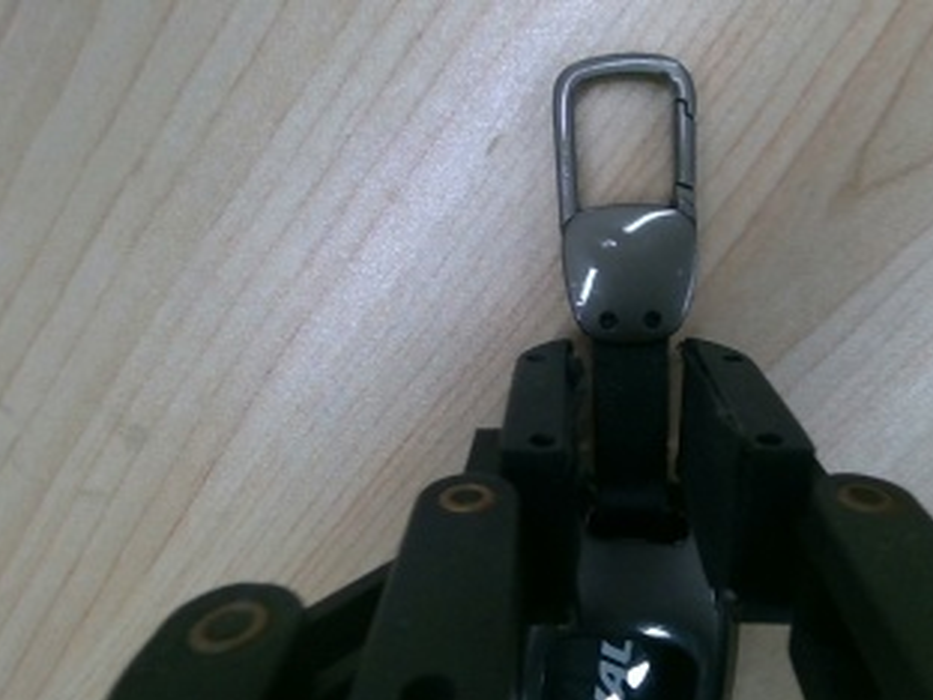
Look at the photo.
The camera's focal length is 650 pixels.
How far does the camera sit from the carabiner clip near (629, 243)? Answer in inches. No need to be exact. 3 in.
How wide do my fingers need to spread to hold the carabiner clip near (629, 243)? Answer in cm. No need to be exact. 2 cm.
